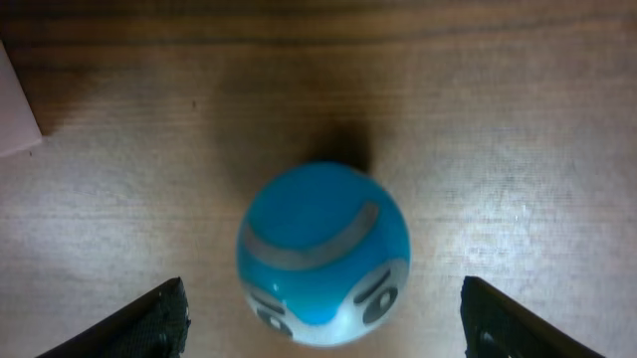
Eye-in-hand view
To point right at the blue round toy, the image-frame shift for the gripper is up.
